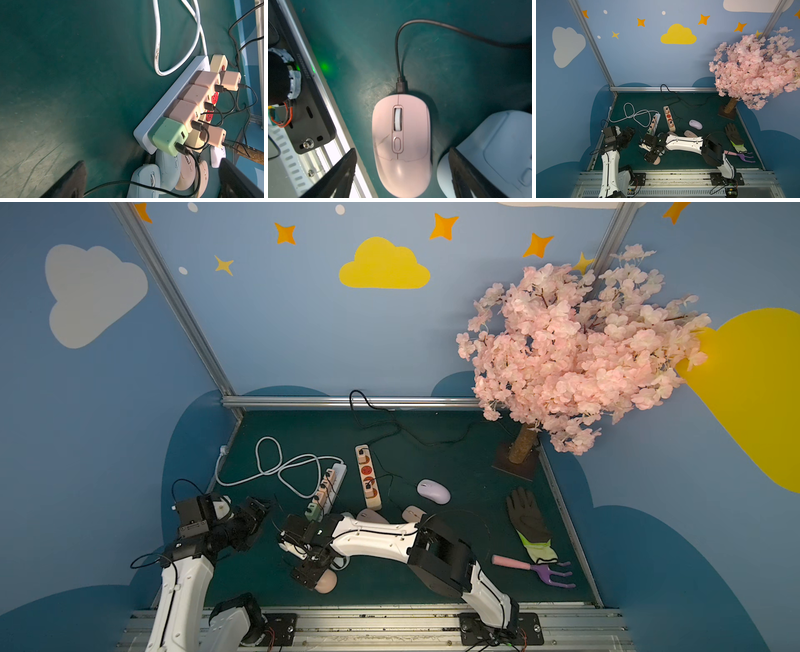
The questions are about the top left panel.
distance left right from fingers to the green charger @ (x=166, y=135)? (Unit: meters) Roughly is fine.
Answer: Right 0.02m
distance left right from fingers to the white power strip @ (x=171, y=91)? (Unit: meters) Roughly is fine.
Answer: Right 0.04m
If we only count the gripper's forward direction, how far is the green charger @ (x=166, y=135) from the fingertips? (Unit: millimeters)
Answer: 85mm
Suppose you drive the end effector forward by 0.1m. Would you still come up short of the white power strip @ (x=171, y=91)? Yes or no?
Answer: Yes
